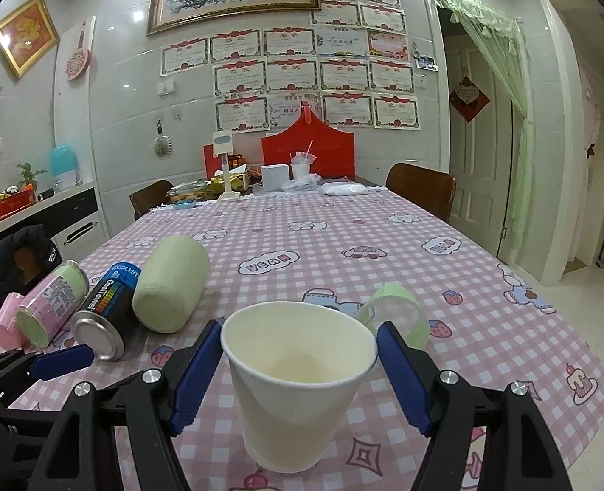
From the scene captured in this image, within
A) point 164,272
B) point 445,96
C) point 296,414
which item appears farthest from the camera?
point 445,96

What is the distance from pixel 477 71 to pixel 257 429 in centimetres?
249.0

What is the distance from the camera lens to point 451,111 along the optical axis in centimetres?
181.6

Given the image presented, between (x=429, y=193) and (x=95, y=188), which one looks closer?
(x=429, y=193)

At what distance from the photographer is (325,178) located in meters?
1.12

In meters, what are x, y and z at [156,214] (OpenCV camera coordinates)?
(-0.459, -0.102, 0.739)

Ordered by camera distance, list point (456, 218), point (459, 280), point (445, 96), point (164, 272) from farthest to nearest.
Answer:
point (456, 218) > point (445, 96) > point (459, 280) > point (164, 272)

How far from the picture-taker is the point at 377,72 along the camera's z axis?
1135 mm

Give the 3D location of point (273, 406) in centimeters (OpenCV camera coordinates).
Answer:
(-1.1, 6.1, 8.7)

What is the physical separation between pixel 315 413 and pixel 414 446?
10.3 cm

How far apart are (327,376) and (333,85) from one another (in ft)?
4.49

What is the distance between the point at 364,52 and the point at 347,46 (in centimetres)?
9.5

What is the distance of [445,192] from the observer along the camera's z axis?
2.335ft

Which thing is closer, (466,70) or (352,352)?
(352,352)

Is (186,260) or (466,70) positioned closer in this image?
(186,260)

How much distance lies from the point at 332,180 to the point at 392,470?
100.1 centimetres

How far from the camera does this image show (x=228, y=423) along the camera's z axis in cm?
15.2

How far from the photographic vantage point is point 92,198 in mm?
1179

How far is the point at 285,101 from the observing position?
1.18 m

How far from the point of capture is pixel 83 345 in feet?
0.45

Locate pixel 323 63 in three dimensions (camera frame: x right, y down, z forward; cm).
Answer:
(11.2, -93.5, 110.9)

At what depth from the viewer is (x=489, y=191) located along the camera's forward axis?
174.6 cm

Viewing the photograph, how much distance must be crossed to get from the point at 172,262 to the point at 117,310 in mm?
79
